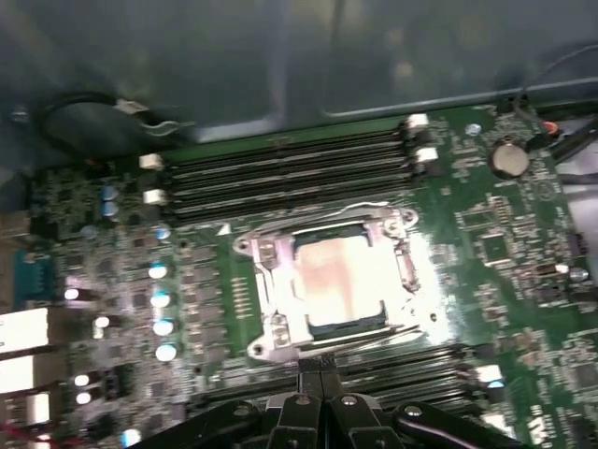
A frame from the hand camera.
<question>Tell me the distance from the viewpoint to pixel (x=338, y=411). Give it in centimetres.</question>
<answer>10 cm.</answer>
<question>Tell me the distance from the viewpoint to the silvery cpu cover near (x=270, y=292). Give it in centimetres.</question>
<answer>19 cm.</answer>
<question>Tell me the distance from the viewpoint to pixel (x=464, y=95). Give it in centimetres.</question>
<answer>22 cm.</answer>
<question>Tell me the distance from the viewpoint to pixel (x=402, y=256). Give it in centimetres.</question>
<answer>20 cm.</answer>
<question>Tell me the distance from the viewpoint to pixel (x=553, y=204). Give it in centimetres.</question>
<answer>21 cm.</answer>
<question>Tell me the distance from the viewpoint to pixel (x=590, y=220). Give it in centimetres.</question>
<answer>23 cm.</answer>
